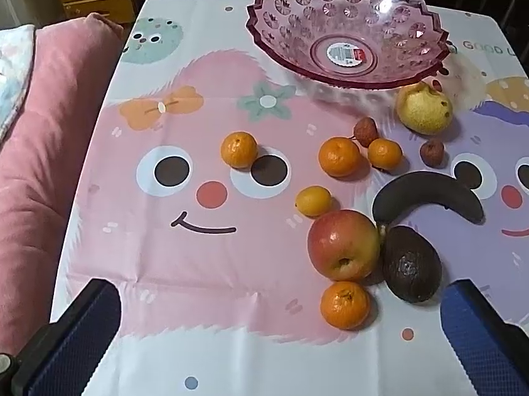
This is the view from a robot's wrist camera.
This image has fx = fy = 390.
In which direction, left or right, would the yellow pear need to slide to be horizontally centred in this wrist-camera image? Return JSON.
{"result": "left"}
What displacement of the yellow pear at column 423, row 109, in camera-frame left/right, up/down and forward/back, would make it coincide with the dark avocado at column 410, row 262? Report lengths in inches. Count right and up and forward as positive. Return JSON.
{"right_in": -2.0, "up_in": -6.2, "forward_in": -3.6}
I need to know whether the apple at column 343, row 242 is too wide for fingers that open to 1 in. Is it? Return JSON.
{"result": true}
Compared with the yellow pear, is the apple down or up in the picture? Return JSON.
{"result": "down"}
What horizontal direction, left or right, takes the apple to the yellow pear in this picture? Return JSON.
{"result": "right"}
